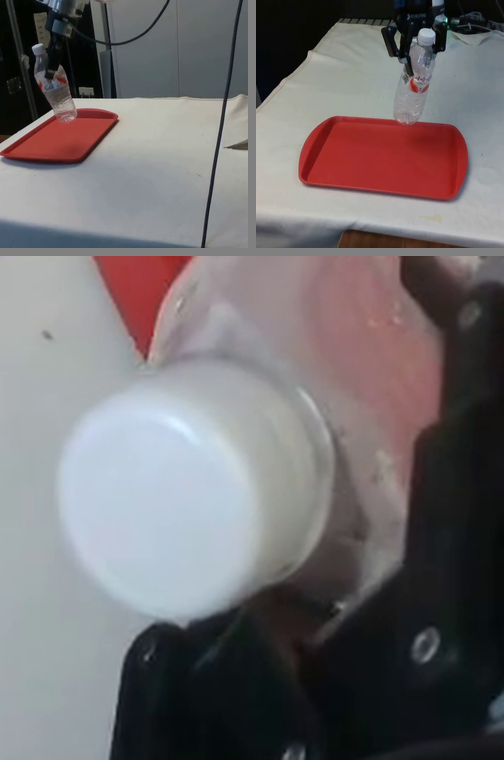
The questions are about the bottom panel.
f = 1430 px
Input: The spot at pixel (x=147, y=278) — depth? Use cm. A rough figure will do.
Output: That's 46 cm.
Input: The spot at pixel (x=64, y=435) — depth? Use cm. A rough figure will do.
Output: That's 51 cm.
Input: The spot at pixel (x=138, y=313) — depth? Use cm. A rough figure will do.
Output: That's 46 cm.
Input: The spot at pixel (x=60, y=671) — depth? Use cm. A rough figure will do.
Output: That's 55 cm.
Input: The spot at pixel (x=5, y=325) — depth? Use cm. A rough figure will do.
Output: That's 50 cm.
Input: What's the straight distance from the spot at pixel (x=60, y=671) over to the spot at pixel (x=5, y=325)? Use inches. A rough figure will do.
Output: 5 in or so.
